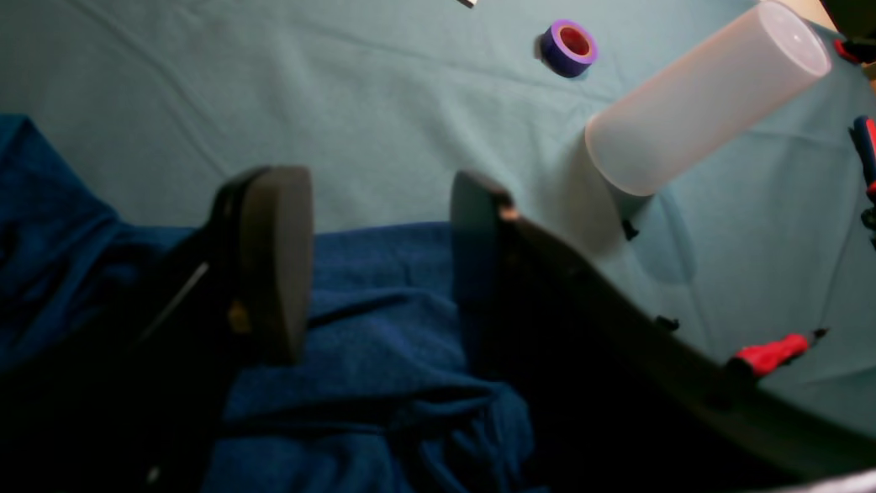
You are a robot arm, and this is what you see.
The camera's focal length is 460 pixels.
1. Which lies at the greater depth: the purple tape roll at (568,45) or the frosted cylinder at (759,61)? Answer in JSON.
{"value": "purple tape roll"}
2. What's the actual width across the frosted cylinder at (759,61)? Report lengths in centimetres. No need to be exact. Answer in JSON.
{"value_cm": 7}
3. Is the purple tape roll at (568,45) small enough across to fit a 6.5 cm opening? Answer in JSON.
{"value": true}
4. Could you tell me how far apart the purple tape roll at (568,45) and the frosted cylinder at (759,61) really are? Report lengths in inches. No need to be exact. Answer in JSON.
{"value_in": 7}
